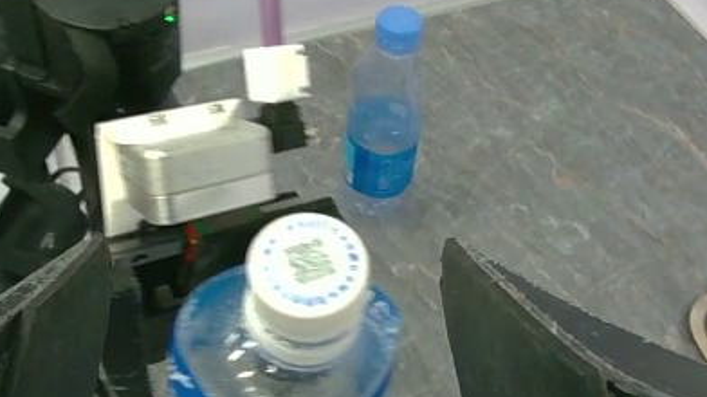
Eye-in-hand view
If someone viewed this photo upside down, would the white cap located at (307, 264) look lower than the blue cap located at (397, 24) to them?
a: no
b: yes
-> a: no
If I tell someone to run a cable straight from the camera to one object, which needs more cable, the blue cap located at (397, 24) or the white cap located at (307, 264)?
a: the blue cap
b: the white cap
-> a: the blue cap
